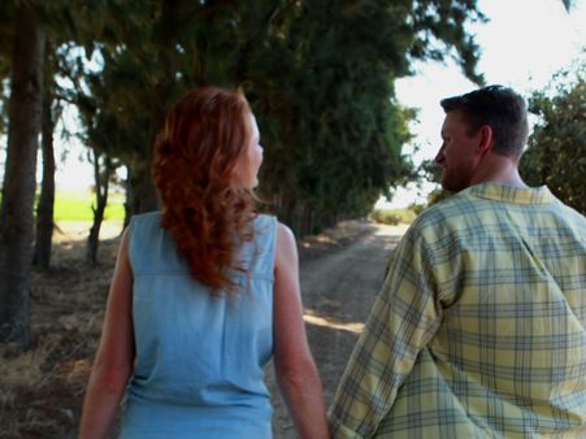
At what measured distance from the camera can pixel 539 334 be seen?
5.55ft

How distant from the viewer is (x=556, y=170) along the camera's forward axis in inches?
297

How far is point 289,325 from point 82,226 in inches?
1391

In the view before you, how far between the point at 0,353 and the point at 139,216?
5.17m

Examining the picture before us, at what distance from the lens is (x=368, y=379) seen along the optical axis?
69.0 inches

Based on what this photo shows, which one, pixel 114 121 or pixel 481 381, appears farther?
pixel 114 121

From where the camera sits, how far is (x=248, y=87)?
11.1 metres

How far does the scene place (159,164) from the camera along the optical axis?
65.6 inches

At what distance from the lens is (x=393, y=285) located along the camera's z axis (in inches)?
68.6

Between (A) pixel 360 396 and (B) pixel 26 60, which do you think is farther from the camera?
(B) pixel 26 60

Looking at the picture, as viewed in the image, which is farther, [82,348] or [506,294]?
[82,348]

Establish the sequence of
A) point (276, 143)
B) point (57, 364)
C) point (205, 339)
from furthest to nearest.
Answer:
point (276, 143), point (57, 364), point (205, 339)

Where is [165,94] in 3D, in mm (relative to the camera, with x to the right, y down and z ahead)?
(-1603, -1579, 8864)

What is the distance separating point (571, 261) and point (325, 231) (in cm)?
4190

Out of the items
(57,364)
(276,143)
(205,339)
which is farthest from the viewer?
(276,143)

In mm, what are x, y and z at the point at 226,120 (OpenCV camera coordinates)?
(-153, -229, 1621)

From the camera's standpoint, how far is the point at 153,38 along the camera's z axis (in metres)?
7.49

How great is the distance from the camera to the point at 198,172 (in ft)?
5.24

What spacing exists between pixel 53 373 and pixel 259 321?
503cm

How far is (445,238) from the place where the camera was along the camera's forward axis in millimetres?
1679

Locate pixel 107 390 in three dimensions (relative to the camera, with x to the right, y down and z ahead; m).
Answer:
(-0.45, 0.41, 1.70)

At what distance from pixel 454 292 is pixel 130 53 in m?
6.65

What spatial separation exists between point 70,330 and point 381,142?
24.5ft
